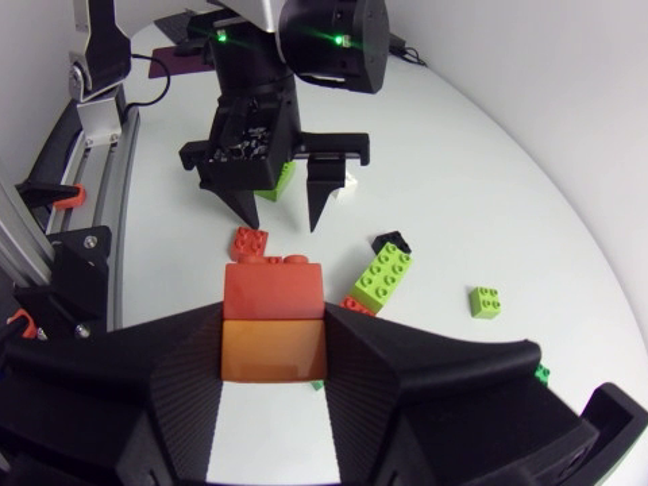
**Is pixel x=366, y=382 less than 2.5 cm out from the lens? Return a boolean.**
False

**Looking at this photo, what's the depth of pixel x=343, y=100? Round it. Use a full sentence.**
The z-distance from the camera to pixel x=343, y=100 is 58 cm.

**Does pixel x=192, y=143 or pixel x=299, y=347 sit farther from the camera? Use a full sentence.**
Depth comparison of pixel x=192, y=143 and pixel x=299, y=347: the farther is pixel x=192, y=143.

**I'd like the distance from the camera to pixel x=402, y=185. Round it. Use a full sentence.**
The camera is separated from pixel x=402, y=185 by 43 cm.

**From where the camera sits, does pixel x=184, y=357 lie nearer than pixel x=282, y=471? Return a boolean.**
True

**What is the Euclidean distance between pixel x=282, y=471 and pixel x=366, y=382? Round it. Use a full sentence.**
The real-world distance between pixel x=282, y=471 and pixel x=366, y=382 is approximately 20 cm.

